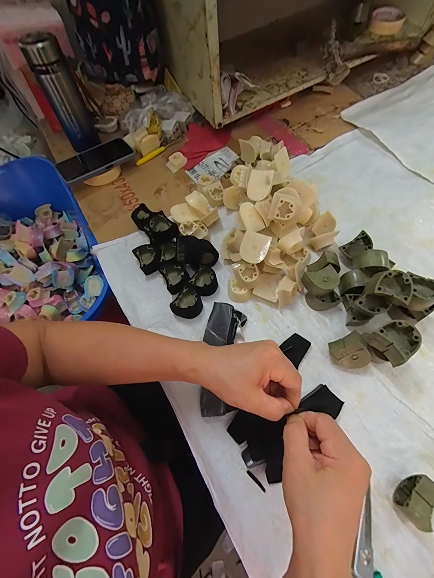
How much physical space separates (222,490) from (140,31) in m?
0.807

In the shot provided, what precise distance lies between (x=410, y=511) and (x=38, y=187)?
1037mm

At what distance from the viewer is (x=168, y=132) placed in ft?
1.937

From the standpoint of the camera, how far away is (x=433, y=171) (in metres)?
0.501

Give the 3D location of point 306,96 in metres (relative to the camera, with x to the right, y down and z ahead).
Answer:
(0.227, -0.489, 0.630)

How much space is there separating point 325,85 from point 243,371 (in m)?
0.743

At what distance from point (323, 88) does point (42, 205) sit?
859mm

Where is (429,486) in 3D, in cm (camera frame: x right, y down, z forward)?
(23.5, 21.8, 27.5)

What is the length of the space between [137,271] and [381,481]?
18.23 inches

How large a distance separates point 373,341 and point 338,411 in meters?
0.107

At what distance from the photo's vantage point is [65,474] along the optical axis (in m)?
0.188

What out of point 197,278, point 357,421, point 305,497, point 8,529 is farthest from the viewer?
point 197,278

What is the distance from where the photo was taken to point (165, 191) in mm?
553

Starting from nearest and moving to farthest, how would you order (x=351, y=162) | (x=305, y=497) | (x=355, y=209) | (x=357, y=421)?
(x=305, y=497)
(x=357, y=421)
(x=355, y=209)
(x=351, y=162)

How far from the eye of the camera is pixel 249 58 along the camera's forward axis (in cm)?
65.1

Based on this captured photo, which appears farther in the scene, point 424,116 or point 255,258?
point 424,116

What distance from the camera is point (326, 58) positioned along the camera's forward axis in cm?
58.2

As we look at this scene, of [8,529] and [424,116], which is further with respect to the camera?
[424,116]

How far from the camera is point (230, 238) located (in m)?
0.420

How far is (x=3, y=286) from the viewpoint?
22.94 inches

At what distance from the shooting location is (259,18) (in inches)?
26.70

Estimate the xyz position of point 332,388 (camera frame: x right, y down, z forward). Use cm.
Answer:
(16.5, 14.2, 35.5)

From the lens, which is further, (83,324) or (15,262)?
(15,262)
